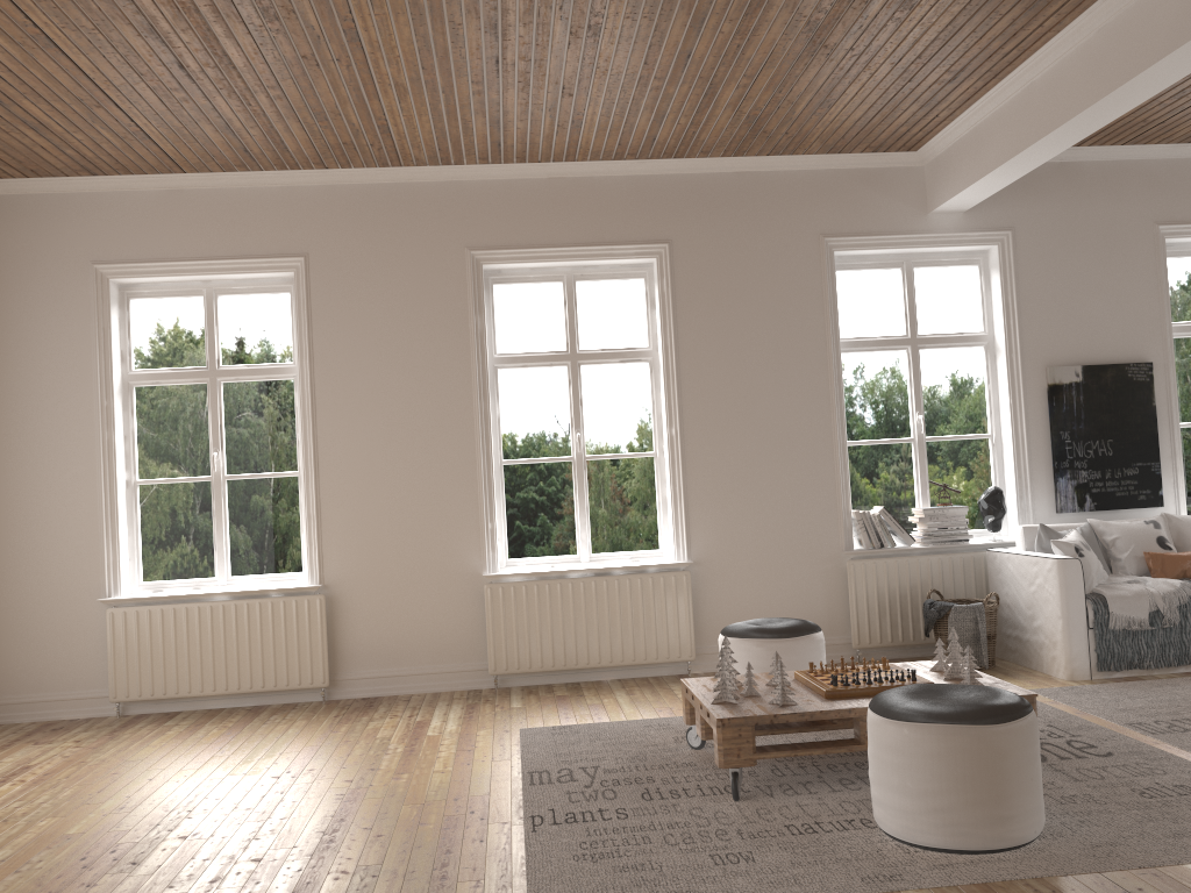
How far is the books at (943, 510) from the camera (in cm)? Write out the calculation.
Edge pixels: (911, 511), (968, 510)
Actual size ≈ 34.9 cm
Apparent size = √((968 − 911)² + (511 − 510)²) = 57 px
Focal length ≈ 1030 px
Depth = focal length × actual size ÷ apparent size = 1030 × 34.9 ÷ 57 = 630.6 cm
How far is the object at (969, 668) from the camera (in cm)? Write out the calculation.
Edge pixels: (962, 648), (974, 684)
Actual size ≈ 14.7 cm
Apparent size = √((974 − 962)² + (684 − 648)²) = 38 px
Depth = focal length × actual size ÷ apparent size = 1030 × 14.7 ÷ 38 = 398.4 cm
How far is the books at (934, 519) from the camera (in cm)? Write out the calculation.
Edge pixels: (909, 519), (966, 520)
Actual size ≈ 35.7 cm
Apparent size = √((966 − 909)² + (520 − 519)²) = 57 px
Depth = focal length × actual size ÷ apparent size = 1030 × 35.7 ÷ 57 = 645.1 cm
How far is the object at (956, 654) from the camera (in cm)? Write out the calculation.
Edge pixels: (956, 629), (951, 680)
Actual size ≈ 20.7 cm
Apparent size = √((956 − 951)² + (680 − 629)²) = 51 px
Depth = focal length × actual size ÷ apparent size = 1030 × 20.7 ÷ 51 = 418.1 cm
